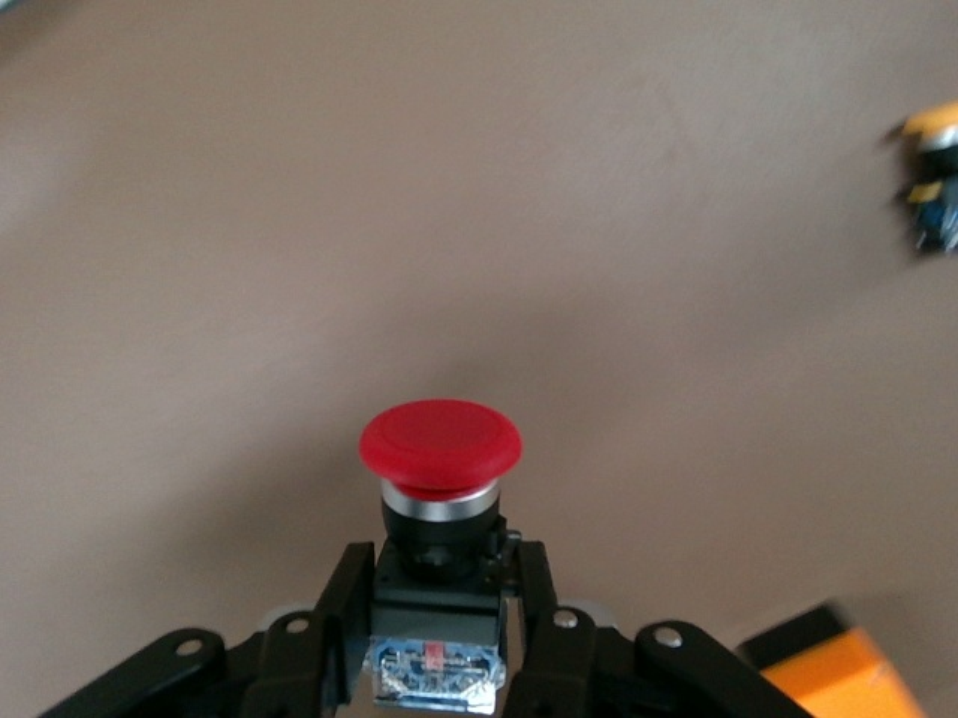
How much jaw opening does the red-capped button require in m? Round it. about 0.04 m
